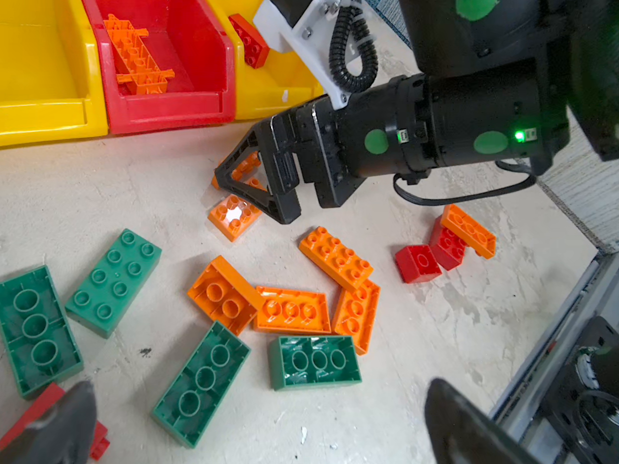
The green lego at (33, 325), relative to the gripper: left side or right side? left
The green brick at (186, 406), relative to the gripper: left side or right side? left
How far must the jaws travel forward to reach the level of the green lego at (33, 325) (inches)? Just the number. 3.5
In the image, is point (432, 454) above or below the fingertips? below
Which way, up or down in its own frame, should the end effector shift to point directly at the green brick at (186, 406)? down
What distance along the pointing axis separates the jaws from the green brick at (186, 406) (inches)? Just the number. 2.8
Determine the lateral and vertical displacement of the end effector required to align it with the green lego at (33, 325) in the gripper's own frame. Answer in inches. left: 5.2; down: 2.5
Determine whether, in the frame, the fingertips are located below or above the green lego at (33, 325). below
